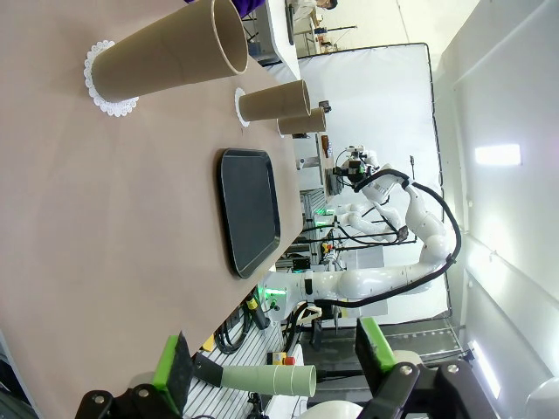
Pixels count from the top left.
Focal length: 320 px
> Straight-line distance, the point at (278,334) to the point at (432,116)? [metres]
Roughly 3.302 metres.
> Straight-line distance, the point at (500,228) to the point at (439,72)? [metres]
Roughly 2.235 metres.
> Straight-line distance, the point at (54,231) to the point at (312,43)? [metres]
Roughly 4.339 metres.
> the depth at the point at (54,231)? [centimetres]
Roughly 23.6 centimetres.
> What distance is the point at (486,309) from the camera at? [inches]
Roughly 121.8 inches.
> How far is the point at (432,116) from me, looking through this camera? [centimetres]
Roughly 337.7 centimetres.
